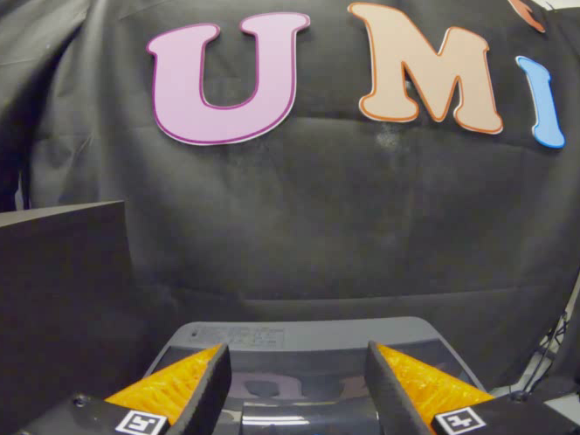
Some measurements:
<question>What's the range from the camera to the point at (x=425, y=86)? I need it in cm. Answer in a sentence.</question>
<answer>The depth of the point at (x=425, y=86) is 27.4 centimeters.</answer>
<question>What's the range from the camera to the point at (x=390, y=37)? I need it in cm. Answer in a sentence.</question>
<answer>The depth of the point at (x=390, y=37) is 26.4 centimeters.</answer>
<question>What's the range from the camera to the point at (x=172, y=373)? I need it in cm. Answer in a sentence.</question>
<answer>The depth of the point at (x=172, y=373) is 10.2 centimeters.</answer>
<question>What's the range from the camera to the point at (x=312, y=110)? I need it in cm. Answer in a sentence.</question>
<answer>The depth of the point at (x=312, y=110) is 29.1 centimeters.</answer>
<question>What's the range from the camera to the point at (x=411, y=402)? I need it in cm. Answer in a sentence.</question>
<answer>The depth of the point at (x=411, y=402) is 7.6 centimeters.</answer>
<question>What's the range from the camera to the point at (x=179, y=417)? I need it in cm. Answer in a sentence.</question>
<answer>The depth of the point at (x=179, y=417) is 6.7 centimeters.</answer>
